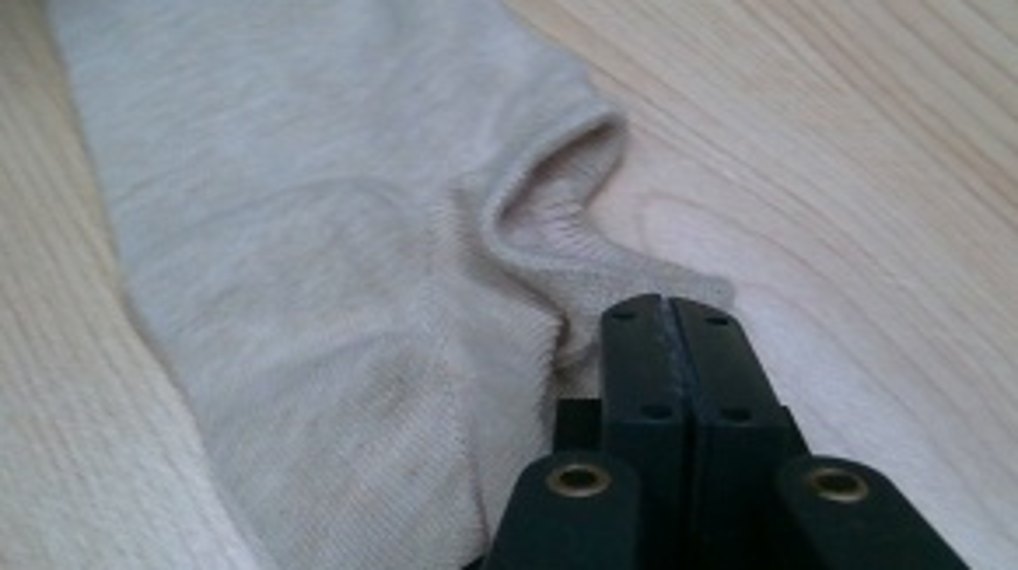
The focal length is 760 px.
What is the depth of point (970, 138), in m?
0.136
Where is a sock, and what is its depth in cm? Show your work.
Position in the image: (358, 148)
Edges: (140, 324), (573, 59)
Size in pixels = sqrt((573 - 140)**2 + (324 - 59)**2) = 508 px
Actual size ~ 7.8 cm
Distance from the camera = focal length * actual size / size in pixels = 760 * 7.8 / 508 = 11.7 cm
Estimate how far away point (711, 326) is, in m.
0.092
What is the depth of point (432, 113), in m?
0.120
